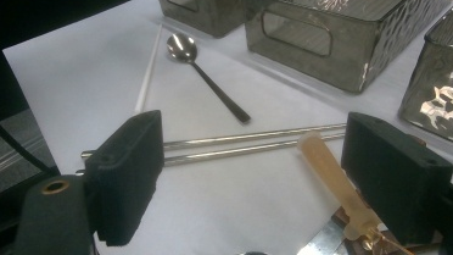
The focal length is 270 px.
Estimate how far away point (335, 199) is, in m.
0.185
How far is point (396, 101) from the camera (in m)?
0.243
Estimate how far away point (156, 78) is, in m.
0.324
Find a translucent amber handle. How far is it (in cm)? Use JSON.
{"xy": [364, 220], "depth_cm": 15.3}
